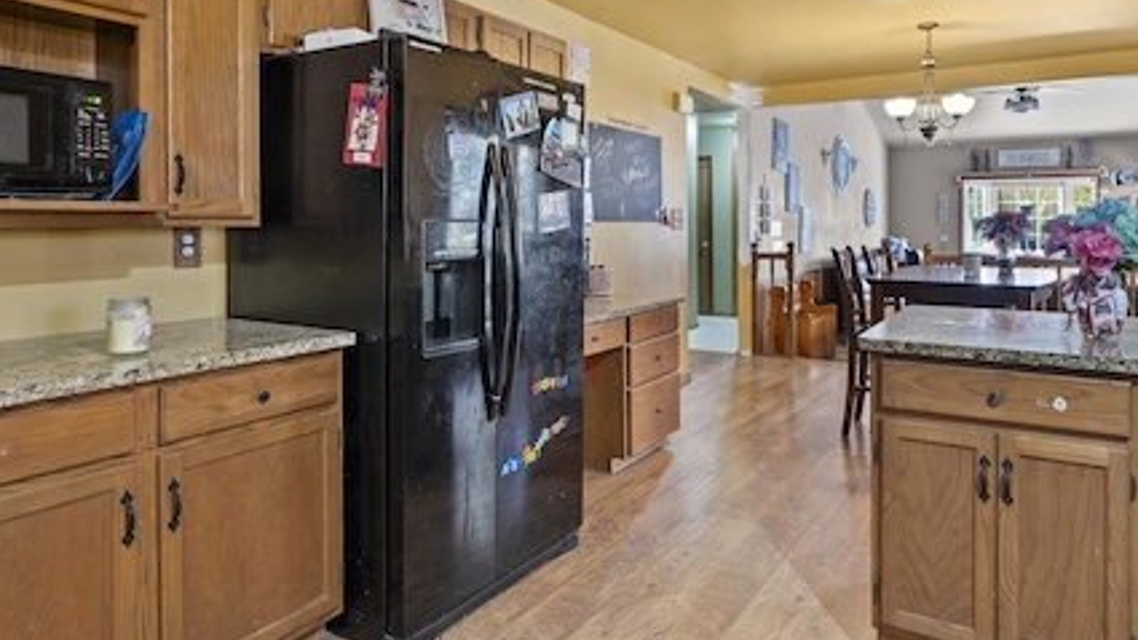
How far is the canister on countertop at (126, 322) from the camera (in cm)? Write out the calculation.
Opposite edges: (129, 297), (129, 355)
Physical size ≈ 13.9 cm
Size in the image = 355 - 297 = 58 px
Focal length ≈ 780 px
Depth = focal length × physical size / size in the image = 780 × 13.9 / 58 = 186.9 cm
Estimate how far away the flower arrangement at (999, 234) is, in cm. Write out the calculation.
Opposite edges: (974, 225), (1030, 225)
Physical size ≈ 32.8 cm
Size in the image = 1030 - 974 = 56 px
Depth = focal length × physical size / size in the image = 780 × 32.8 / 56 = 456.9 cm
